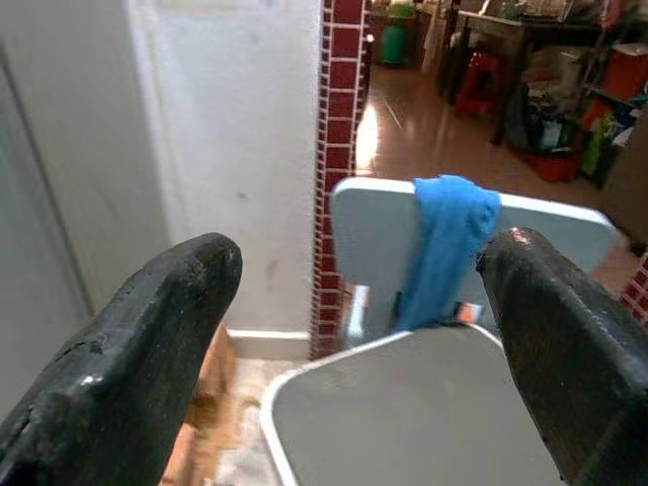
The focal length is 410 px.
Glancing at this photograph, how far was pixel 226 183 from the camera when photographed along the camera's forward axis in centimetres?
83.5

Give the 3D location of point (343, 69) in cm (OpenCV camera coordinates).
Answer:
(3.4, -27.5, 68.1)

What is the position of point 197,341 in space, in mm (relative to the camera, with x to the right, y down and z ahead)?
(-25, 21, 81)

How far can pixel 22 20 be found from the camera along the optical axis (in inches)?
15.27

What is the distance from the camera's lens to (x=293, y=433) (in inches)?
17.34

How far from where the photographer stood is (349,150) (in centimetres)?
75.9

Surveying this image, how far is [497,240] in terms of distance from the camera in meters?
0.101

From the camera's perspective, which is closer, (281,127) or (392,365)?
(392,365)

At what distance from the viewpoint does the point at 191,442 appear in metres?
0.727

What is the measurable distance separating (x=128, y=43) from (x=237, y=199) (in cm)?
33.2

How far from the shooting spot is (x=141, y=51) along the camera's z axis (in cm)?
70.0

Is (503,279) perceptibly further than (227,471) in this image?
No

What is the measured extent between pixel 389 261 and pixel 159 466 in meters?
0.524

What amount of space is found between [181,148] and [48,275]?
1.383 feet

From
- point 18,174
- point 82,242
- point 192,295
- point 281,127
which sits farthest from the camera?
point 281,127

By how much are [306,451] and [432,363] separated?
0.196m

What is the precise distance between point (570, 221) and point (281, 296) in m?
0.644

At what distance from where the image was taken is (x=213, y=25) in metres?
0.686

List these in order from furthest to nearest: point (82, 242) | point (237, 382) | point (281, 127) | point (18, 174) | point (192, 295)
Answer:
point (237, 382) → point (281, 127) → point (82, 242) → point (18, 174) → point (192, 295)

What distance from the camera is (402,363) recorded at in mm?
523

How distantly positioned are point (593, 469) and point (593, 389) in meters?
0.013

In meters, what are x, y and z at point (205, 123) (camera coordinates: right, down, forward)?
(-0.221, -0.211, 0.770)

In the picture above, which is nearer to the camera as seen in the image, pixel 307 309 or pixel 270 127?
pixel 270 127
